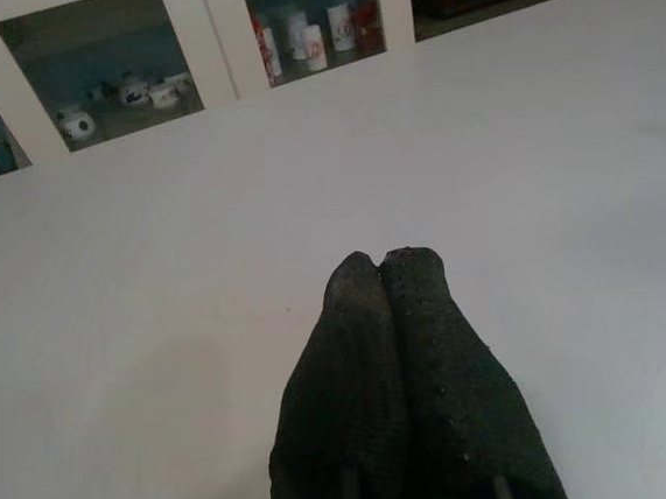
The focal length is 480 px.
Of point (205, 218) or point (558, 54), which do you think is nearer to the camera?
point (205, 218)

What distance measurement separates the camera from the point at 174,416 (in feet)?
0.584

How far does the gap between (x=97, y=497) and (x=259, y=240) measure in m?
0.137

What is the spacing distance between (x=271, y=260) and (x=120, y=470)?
4.42 inches

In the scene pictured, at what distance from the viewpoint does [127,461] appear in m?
0.168

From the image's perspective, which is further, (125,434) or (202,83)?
(202,83)

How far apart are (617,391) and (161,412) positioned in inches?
6.22

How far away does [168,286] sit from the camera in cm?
24.5

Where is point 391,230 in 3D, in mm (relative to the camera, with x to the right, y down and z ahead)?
(30, -10, 240)

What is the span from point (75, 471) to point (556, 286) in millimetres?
191

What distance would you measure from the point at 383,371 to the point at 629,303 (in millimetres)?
150

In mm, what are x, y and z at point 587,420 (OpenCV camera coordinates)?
(77, 52, 142)

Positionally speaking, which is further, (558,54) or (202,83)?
(202,83)

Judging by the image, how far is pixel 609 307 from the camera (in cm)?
17.3

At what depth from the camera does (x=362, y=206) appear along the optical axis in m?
0.263

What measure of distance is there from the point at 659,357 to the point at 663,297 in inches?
1.16

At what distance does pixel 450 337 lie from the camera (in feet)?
0.222

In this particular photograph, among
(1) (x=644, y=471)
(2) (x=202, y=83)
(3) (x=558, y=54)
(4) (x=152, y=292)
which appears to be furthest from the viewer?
(2) (x=202, y=83)

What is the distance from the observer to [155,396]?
0.187 metres

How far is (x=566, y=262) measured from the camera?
0.196 meters

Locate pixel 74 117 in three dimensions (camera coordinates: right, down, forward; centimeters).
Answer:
(-45.5, -23.3, 84.2)

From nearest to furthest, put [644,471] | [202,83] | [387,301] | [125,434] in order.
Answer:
[387,301]
[644,471]
[125,434]
[202,83]

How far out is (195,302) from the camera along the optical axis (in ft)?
0.753
